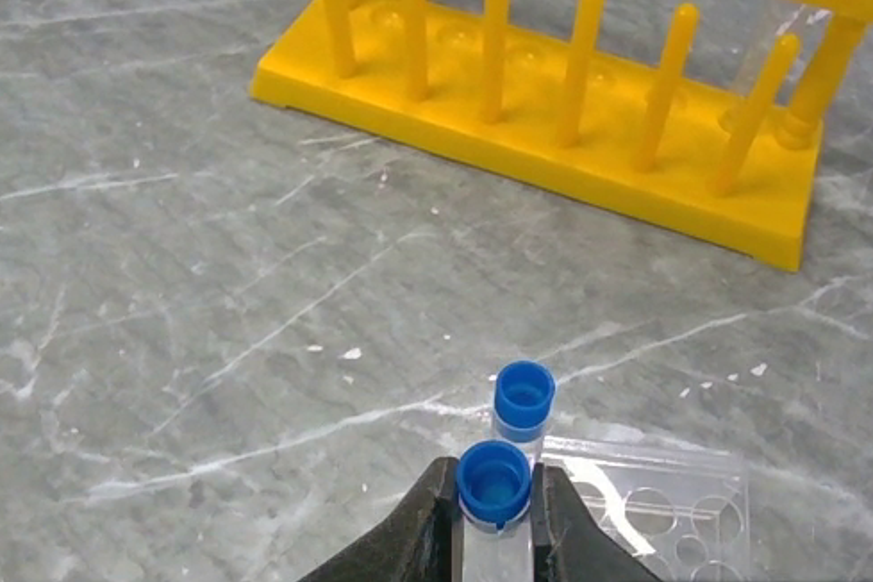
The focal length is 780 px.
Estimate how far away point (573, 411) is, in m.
0.264
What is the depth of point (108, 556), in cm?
22.6
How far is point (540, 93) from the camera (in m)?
0.322
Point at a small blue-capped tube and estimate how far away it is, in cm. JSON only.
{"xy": [493, 472], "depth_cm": 13.6}
